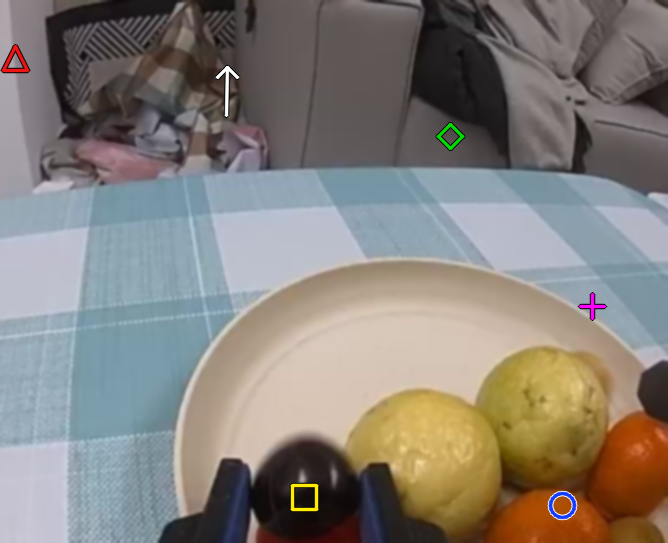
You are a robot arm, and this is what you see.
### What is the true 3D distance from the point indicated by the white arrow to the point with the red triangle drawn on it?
About 67.3cm

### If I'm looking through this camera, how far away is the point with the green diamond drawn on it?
About 94.9cm

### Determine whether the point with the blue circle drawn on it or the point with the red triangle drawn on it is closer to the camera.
The point with the blue circle drawn on it

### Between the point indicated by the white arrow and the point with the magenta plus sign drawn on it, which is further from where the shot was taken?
The point indicated by the white arrow

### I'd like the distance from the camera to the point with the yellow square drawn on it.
About 10.5cm

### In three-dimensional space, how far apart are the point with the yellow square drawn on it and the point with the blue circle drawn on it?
About 7.9cm

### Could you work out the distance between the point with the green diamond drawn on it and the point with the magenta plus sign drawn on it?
About 72.5cm

